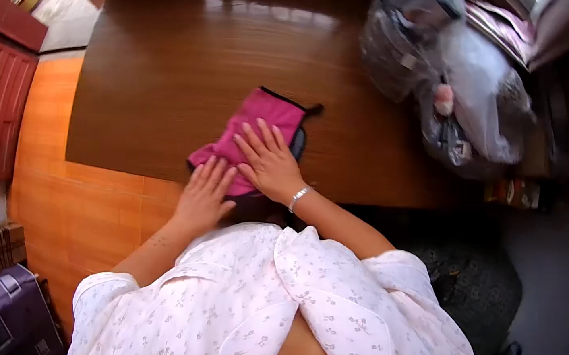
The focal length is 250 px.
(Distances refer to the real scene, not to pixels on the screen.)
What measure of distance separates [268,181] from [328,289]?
287 millimetres

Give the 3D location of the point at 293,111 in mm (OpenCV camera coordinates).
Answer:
(21, -141, 520)

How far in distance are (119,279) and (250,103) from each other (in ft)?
1.340

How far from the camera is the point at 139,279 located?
323 mm

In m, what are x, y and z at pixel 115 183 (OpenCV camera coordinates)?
(-0.952, 0.054, 1.175)

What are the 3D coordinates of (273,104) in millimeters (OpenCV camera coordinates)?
(-22, -153, 507)

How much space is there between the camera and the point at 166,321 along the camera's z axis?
0.177 metres

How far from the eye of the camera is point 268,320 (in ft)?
0.549

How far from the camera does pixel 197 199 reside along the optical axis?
1.507 feet

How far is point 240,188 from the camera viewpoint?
0.503m

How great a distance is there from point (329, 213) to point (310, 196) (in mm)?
47

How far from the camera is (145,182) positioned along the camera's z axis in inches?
49.46

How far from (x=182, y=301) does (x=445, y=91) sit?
62.3cm

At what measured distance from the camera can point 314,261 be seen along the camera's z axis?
0.281m

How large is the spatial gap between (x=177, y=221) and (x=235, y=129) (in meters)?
0.215

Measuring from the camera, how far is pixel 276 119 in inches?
20.16

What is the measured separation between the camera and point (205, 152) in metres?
0.488

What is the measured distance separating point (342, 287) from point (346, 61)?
1.606 ft
